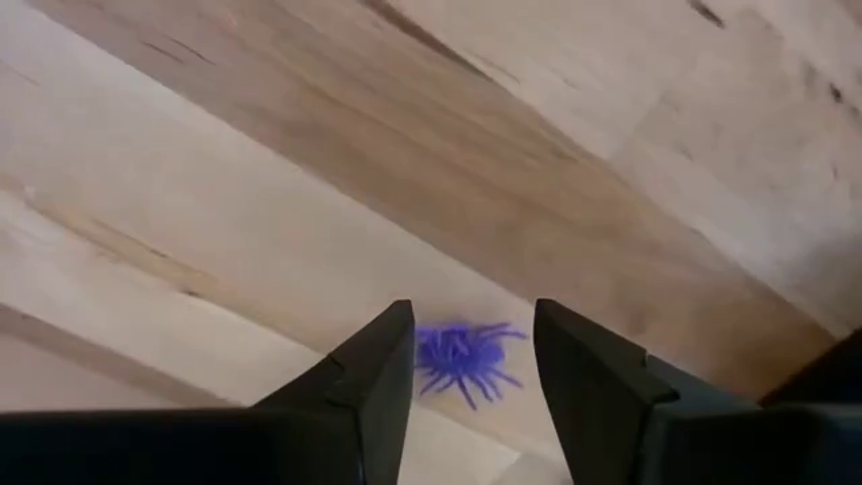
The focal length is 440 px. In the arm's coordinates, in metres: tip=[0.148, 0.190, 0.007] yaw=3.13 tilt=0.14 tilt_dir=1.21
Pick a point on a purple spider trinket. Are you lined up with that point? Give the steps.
Purple spider trinket: pixel (463, 357)
Spot straight below the gripper: (479, 284)
Error right in the image: about -0.004 m
Error up in the image: about -0.025 m
Image right, in the arm's axes = (cos(yaw), sin(yaw)) = (cos(3.13), sin(3.13)) = (-1.000, 0.012)
Image up, in the arm's axes = (-sin(yaw), cos(yaw)) = (-0.012, -1.000)
Move = error right * image right + error up * image up = -0.004 * (-1.000, 0.012) + (-0.025) * (-0.012, -1.000) = (0.004, 0.025) m
Goal = tip + move = (0.148, 0.190) + (0.004, 0.025) = (0.152, 0.215) m
Distance to move = sqrt(0.004^2 + 0.025^2) = 0.025 m
Lined up (within 0.02 m)? 0.025 >= 0.02, so no
